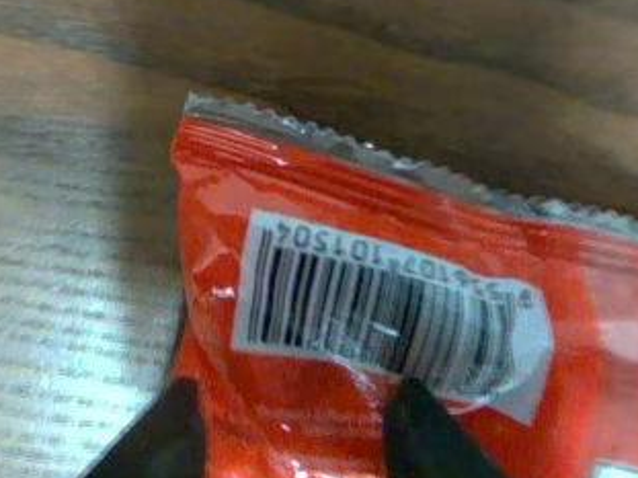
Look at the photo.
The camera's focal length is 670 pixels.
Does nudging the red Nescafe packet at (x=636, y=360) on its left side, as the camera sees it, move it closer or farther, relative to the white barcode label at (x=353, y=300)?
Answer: Farther
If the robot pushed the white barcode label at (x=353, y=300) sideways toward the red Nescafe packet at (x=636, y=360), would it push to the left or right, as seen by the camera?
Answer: Right
